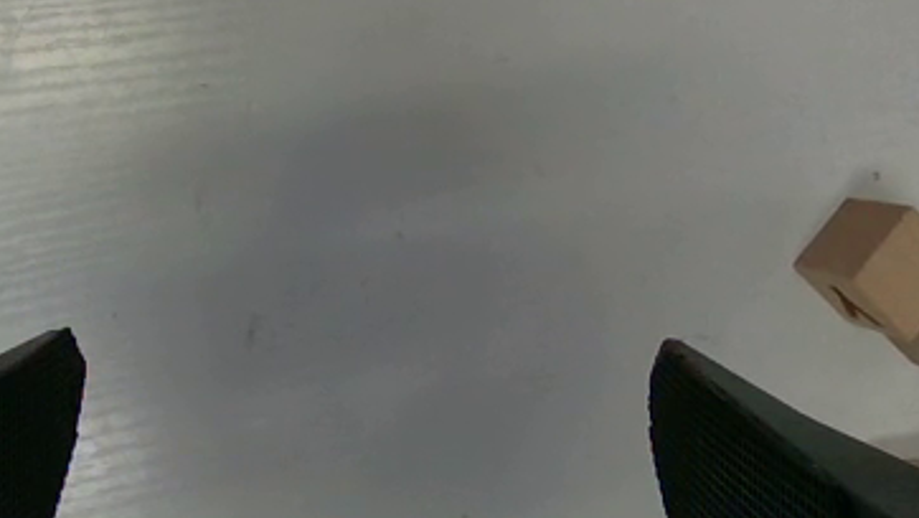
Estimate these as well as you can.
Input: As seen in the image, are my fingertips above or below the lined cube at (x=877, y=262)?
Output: below
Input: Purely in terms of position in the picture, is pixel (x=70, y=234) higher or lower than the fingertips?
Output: higher
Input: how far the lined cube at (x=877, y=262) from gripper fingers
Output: 205 millimetres
